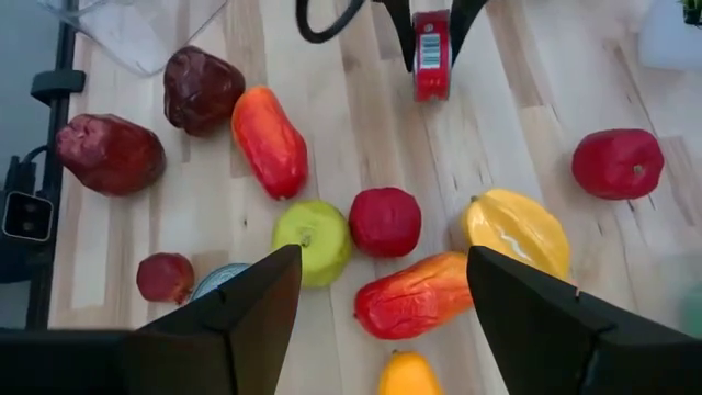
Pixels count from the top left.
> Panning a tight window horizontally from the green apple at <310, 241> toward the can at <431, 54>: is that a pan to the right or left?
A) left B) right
B)
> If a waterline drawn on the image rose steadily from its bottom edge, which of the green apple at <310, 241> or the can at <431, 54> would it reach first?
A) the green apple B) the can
A)
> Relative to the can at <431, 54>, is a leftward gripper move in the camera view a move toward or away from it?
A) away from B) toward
A)
